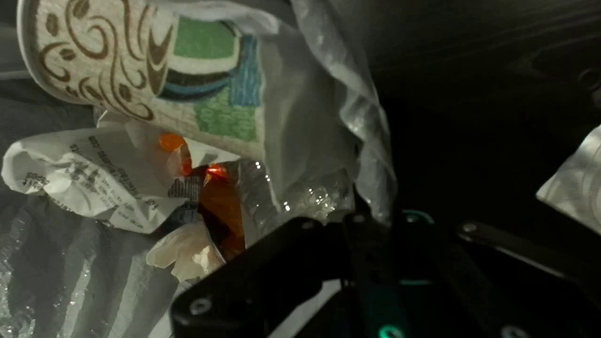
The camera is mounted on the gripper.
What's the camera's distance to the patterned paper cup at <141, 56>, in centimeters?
About 13.5 cm.
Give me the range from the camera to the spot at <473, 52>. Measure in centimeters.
About 45.4 cm.
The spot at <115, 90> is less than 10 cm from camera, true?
No.
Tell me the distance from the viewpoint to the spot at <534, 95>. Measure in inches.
About 17.3 in.
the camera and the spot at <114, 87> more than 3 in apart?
Yes.
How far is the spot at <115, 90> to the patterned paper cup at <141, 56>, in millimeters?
About 23 mm.
